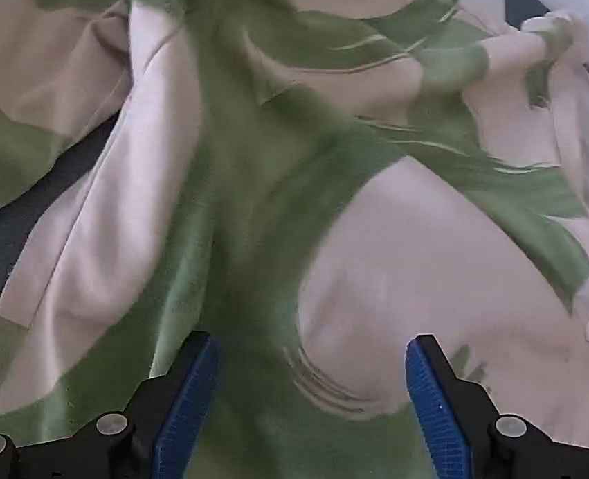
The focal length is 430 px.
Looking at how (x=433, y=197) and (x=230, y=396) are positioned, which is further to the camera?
(x=433, y=197)

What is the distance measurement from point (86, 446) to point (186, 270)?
55 millimetres

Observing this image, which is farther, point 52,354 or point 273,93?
point 273,93

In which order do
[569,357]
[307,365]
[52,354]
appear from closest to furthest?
[52,354] < [307,365] < [569,357]

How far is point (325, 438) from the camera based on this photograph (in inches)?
4.68

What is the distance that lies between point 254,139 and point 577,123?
0.646ft

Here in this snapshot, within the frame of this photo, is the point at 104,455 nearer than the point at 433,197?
Yes

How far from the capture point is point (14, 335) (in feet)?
0.33

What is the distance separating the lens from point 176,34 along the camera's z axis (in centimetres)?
11.4

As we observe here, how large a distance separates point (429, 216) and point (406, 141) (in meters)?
0.03

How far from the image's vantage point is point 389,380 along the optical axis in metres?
0.13

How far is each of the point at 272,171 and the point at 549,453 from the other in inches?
4.23

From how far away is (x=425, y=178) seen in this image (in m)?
0.14

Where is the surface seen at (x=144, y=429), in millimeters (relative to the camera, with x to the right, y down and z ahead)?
(-29, 37, 73)

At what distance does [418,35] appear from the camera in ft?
0.59

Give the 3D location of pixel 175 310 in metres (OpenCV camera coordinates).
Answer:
(-0.032, 0.019, 0.109)

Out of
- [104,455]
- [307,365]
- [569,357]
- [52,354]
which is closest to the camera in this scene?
[104,455]

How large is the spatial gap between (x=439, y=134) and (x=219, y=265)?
10.7cm

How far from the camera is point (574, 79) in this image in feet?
0.76

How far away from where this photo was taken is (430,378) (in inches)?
3.67

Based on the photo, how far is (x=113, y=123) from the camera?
4.90 inches

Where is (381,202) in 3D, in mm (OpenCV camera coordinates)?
(28, -12, 137)

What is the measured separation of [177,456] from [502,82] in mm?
207
